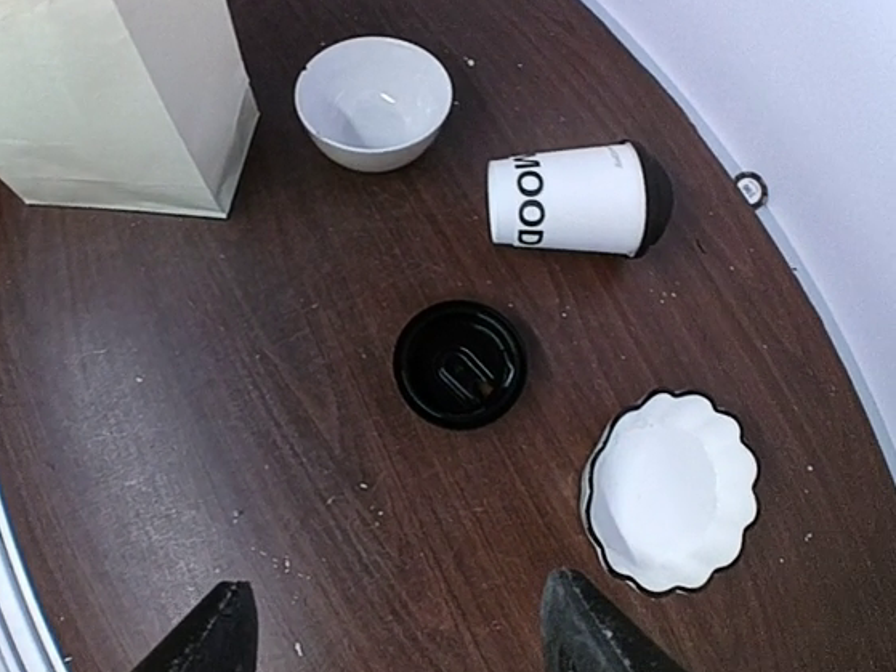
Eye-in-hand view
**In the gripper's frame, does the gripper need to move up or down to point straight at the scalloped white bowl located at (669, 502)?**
down

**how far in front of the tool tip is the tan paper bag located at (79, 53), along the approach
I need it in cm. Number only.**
20.2

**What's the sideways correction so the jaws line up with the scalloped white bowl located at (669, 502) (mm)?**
right: 198

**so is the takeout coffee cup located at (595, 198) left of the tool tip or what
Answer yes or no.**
no

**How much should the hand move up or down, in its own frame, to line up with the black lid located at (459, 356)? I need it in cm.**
down: 9.1

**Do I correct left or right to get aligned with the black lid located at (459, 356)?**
right

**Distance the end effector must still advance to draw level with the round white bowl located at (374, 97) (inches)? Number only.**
15.7

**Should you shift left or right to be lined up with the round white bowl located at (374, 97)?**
left

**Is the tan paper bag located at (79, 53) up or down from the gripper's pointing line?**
up

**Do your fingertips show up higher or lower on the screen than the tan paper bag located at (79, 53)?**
lower

